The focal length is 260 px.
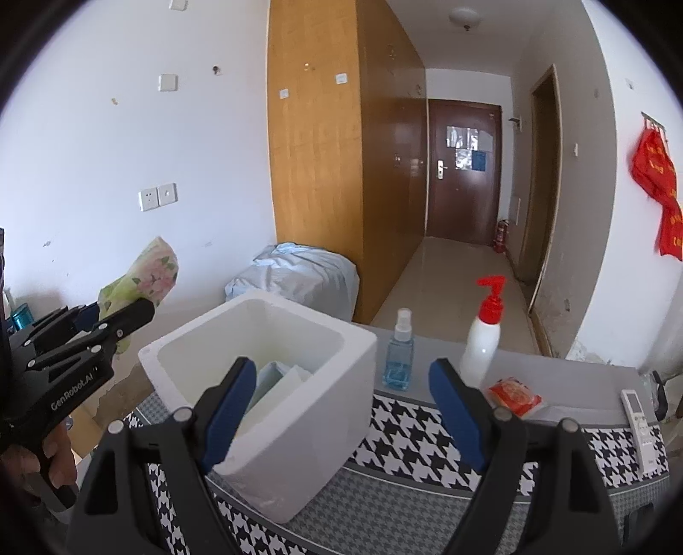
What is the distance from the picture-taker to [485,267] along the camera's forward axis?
8.541 ft

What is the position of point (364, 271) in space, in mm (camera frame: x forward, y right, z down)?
(1505, 131, -108)

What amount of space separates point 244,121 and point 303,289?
96.9 cm

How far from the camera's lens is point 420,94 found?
2312 mm

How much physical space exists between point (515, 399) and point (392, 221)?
5.625 ft

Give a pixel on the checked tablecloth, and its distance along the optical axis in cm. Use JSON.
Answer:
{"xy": [431, 460], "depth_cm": 25.4}

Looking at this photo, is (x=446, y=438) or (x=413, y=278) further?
(x=413, y=278)

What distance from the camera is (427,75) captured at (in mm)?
2532

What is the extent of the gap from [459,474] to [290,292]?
1.01 metres

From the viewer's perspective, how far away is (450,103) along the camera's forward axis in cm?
261.4

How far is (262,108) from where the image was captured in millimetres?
1196

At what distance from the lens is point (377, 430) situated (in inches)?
11.97

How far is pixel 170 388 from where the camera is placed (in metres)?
0.17

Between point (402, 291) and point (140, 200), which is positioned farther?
point (402, 291)

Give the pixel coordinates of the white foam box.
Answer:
(261, 372)

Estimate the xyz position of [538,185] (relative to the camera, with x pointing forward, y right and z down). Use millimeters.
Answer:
(1808, 1866, -991)

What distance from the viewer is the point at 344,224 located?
4.550 ft

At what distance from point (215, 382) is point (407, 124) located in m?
2.42

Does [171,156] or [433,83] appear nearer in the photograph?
[171,156]
